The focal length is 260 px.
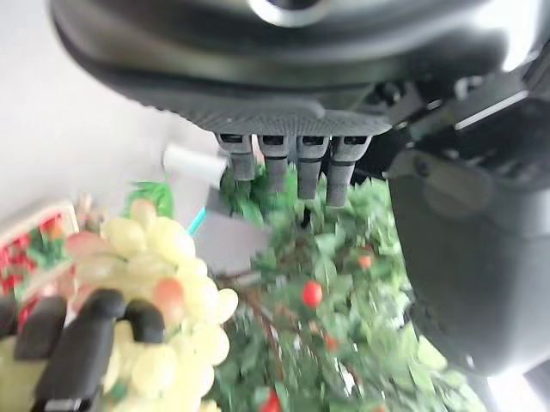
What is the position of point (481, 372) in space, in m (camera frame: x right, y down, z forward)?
(0.060, 0.049, 0.082)

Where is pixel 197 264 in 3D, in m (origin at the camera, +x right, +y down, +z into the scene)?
(-0.061, 0.033, 0.173)

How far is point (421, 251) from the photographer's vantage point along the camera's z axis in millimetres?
79

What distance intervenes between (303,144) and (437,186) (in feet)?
0.249

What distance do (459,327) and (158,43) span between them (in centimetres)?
10.1

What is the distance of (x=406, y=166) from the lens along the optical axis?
2.72 inches

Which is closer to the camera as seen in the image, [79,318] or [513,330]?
[513,330]

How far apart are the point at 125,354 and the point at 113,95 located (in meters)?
1.332

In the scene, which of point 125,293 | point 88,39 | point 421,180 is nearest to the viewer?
point 88,39

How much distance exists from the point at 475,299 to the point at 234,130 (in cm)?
8.3

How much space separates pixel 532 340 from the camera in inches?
2.90

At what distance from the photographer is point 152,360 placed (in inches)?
5.31

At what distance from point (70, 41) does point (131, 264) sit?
14.6 centimetres

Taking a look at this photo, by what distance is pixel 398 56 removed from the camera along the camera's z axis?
1.77 inches

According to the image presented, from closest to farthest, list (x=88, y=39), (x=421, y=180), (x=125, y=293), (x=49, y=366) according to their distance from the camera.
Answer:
1. (x=88, y=39)
2. (x=421, y=180)
3. (x=49, y=366)
4. (x=125, y=293)

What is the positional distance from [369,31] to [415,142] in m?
0.032

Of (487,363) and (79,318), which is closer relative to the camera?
(487,363)

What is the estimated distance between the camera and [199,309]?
15.6 centimetres

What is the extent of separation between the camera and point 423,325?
0.095 metres

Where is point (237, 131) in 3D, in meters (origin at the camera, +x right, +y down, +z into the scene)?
(-0.016, -0.026, 0.082)

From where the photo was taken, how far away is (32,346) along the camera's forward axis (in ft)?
0.371

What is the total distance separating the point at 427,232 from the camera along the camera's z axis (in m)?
0.074

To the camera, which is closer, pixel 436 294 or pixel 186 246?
pixel 436 294
